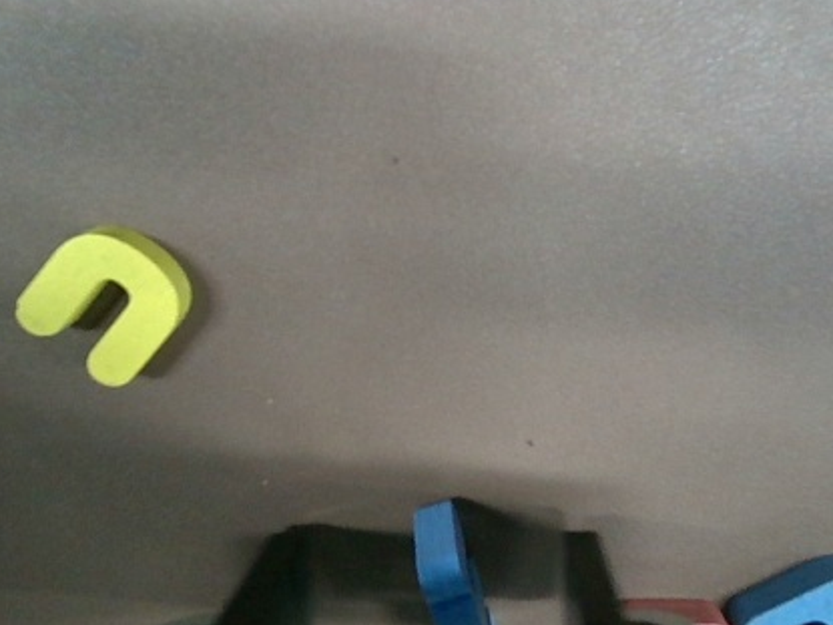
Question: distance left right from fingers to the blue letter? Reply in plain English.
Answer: Should be 0.6 cm to the right.

